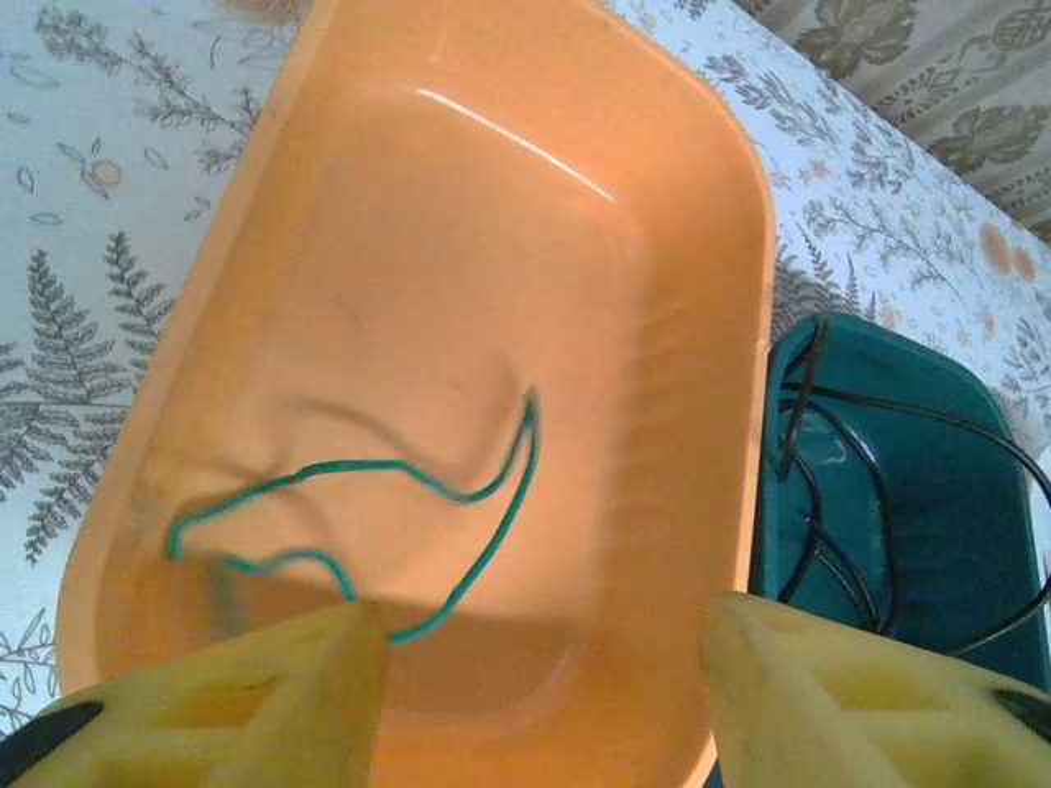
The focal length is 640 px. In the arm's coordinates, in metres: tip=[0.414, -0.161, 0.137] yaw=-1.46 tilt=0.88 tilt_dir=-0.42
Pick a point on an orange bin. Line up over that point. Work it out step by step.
Orange bin: at (749, 215)
Going straight down, the gripper lands at: (340, 603)
Error right in the image ≈ 0.118 m
Error up in the image ≈ 0.129 m
Image right, in the arm's axes = (cos(yaw), sin(yaw)) = (cos(-1.46), sin(-1.46)) = (0.111, -0.994)
Image up, in the arm's axes = (-sin(yaw), cos(yaw)) = (0.994, 0.111)
Move = error right × image right + error up × image up = 0.118 × (0.111, -0.994) + 0.129 × (0.994, 0.111) = (0.141, -0.103) m
Goal = tip + move = (0.414, -0.161) + (0.141, -0.103) = (0.555, -0.264) m
Distance to move = √(0.141² + (-0.103)²) = 0.175 m
Lined up before moving (within 0.02 m)? 0.175 ≥ 0.02, so no
